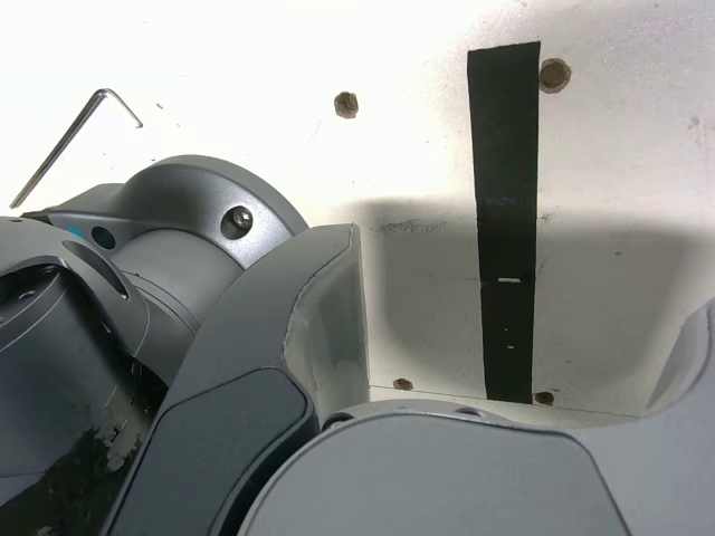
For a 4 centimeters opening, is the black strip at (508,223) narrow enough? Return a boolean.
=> True
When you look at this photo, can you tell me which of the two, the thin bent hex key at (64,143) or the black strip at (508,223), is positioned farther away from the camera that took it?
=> The thin bent hex key, it's more distant.
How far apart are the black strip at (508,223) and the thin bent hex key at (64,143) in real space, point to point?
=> About 19.4 centimeters apart.
